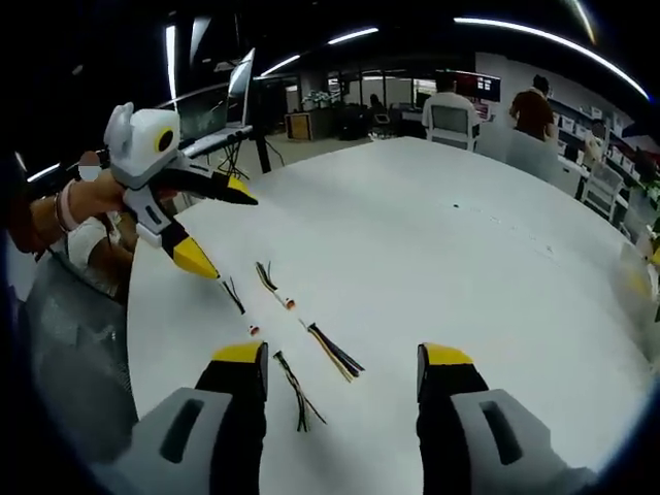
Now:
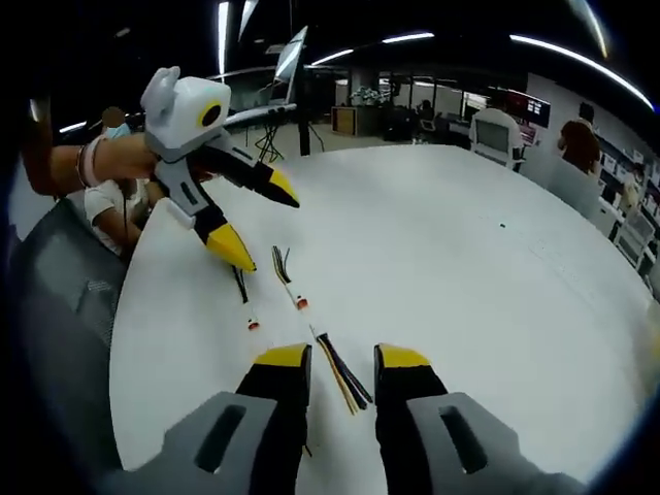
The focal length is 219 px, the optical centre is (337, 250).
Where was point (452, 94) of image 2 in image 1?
[401, 83]
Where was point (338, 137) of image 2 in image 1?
[295, 145]
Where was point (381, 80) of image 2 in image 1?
[330, 81]
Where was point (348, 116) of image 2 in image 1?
[301, 121]
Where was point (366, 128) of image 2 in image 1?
[321, 131]
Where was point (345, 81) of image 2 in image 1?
[295, 87]
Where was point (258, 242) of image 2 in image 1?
[238, 260]
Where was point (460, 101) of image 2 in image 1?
[410, 89]
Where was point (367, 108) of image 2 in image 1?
[320, 111]
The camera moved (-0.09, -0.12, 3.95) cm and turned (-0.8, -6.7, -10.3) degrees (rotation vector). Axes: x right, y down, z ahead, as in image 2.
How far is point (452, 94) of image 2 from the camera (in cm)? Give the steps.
Same point in image 1: (401, 83)
Lens distortion: too large to triangulate
Estimated depth ~ 314.5 cm
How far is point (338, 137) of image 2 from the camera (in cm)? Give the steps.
Same point in image 1: (295, 145)
Lens distortion: too large to triangulate
Estimated depth ~ 395.4 cm
